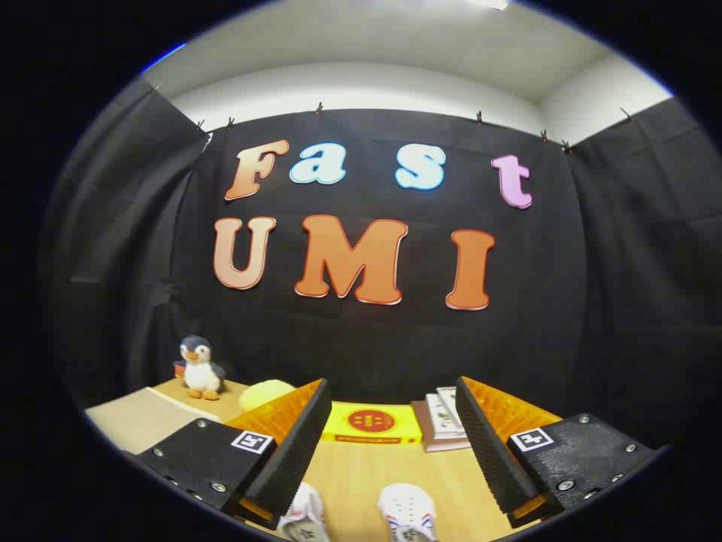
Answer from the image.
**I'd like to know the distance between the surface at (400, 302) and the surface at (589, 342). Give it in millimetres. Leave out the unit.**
797

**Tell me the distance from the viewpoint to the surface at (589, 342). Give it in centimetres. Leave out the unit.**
61.0

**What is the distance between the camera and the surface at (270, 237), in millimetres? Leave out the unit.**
856

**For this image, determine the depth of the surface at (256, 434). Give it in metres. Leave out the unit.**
0.070

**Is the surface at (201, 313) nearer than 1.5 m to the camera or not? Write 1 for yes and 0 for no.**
1

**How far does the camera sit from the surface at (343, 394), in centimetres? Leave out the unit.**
74.6

